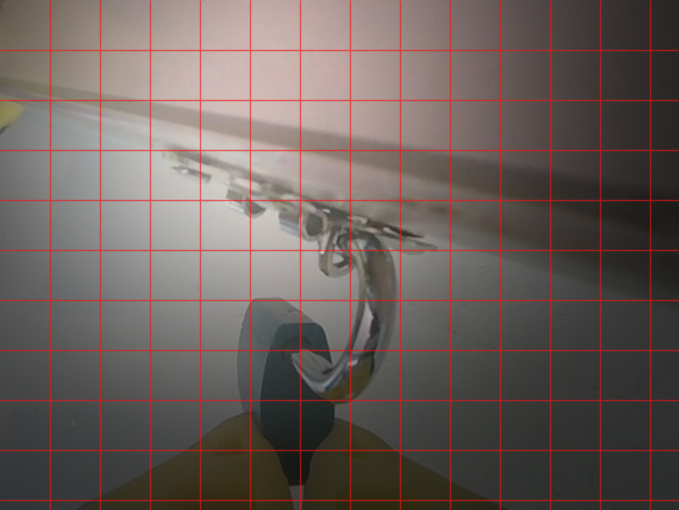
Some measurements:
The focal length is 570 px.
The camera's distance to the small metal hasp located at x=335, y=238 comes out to 8 cm.
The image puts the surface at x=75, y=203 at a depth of 28 cm.
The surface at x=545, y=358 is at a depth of 11 cm.
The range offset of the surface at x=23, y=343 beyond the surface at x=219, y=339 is 13 cm.
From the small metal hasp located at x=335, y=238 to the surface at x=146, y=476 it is 4 cm.
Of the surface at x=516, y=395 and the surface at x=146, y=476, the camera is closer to the surface at x=146, y=476.
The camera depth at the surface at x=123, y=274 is 23 cm.
